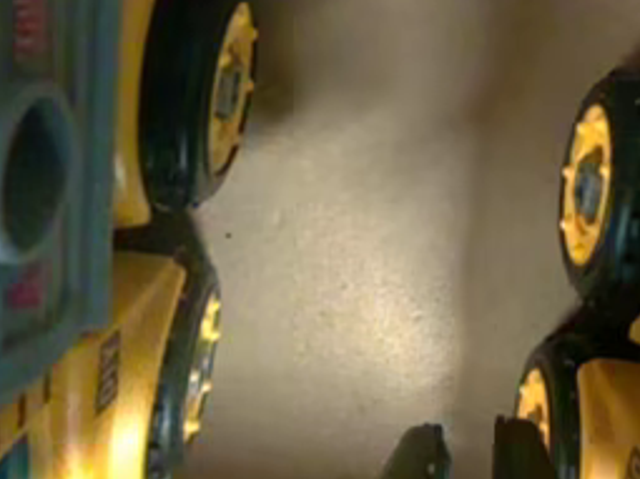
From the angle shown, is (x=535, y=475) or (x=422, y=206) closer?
(x=535, y=475)

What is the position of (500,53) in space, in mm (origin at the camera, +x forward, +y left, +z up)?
(120, -28, 28)

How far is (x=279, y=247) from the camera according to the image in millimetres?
137

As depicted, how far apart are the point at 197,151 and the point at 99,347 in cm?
2.6

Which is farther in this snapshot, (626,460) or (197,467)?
(197,467)

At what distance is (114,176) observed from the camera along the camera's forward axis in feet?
0.29

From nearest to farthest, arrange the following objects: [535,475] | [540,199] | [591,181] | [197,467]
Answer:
[535,475]
[591,181]
[540,199]
[197,467]

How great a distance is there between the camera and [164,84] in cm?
9.8

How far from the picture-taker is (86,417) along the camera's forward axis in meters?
0.10

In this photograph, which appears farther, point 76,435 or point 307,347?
point 307,347

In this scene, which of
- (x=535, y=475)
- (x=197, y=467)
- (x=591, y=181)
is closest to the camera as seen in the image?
(x=535, y=475)

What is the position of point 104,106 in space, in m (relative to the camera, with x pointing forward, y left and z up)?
(0.084, 0.021, 0.013)

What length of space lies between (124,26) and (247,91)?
2.8cm

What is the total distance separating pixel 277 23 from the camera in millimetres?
122

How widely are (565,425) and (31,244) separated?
0.236 feet

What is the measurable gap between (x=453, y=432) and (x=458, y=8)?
76 millimetres

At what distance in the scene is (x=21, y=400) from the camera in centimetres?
9.3

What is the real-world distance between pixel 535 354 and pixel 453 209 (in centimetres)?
2.7

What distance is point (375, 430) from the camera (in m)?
0.15

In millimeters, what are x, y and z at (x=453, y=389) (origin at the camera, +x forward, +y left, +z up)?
(145, -24, -27)

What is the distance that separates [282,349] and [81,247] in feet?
0.21

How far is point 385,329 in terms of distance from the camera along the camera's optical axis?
14.1 cm

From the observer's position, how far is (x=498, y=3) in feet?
0.39
